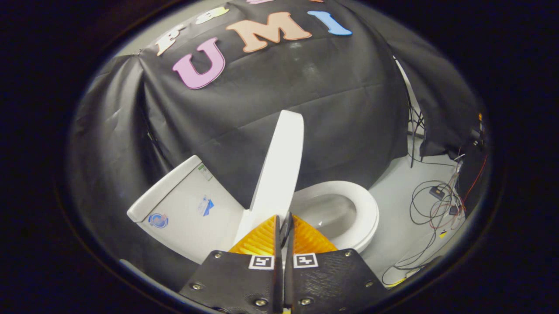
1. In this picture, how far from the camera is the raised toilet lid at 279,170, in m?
0.140
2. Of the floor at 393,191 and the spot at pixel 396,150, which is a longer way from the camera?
spot at pixel 396,150
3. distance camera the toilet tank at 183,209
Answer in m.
0.257
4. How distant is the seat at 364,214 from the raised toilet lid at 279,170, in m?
0.275
